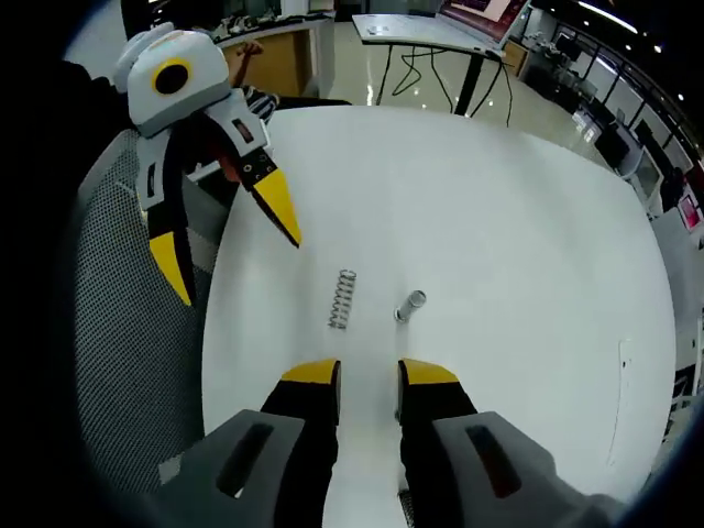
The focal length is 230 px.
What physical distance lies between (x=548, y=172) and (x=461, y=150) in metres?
0.198

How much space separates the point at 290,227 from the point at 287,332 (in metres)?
0.107

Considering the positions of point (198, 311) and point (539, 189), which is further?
point (539, 189)

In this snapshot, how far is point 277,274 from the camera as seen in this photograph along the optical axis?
0.220 metres

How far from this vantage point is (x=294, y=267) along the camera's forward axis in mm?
223

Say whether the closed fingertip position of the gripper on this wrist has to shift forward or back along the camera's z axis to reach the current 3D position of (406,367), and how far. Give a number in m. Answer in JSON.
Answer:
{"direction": "back", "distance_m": 0.030}

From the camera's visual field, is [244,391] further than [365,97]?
No

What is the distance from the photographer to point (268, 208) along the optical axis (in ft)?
0.437

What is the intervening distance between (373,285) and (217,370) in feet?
0.579

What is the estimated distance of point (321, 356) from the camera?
7.43 inches

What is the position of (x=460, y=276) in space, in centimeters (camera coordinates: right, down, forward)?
(10.1, 1.5, 22.2)

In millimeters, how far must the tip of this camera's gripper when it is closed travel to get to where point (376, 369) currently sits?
67

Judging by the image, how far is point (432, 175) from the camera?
280 millimetres

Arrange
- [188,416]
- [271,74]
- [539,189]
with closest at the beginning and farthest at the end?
[188,416]
[539,189]
[271,74]

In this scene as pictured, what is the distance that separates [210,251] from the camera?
0.784 ft

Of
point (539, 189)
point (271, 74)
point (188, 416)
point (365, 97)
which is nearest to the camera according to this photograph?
point (188, 416)

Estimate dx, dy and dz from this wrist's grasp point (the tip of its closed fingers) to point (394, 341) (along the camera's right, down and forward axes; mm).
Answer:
(26, 8, 70)

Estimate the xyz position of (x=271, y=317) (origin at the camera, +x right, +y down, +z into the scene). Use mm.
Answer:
(-83, 52, 202)

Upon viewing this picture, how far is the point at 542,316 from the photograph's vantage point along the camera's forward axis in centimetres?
20.2

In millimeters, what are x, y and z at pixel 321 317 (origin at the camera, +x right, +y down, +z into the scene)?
(-35, 50, 204)

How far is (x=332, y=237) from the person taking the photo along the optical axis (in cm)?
23.9

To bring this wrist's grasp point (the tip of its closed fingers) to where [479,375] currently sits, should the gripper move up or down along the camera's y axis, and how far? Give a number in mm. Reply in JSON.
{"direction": "down", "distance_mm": 45}

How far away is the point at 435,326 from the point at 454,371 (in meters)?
0.047

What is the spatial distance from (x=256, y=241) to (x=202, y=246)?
0.240ft

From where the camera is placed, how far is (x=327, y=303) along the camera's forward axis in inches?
8.24

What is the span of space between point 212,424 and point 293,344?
0.127 m
